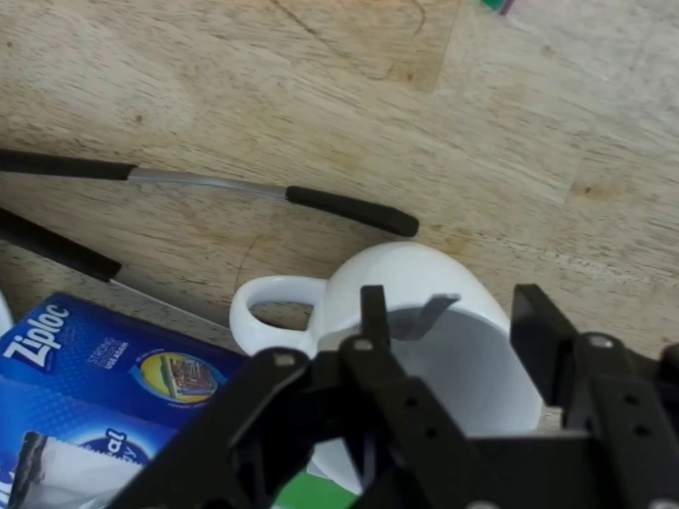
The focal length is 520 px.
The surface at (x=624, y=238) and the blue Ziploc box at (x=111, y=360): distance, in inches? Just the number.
11.1
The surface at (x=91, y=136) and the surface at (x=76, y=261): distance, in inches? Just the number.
2.5
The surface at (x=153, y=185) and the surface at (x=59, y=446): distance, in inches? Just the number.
5.2
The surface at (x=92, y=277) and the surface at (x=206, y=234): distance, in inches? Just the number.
2.8
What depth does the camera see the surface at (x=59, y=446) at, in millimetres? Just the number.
240
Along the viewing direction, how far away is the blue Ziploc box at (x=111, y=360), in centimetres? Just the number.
26.0
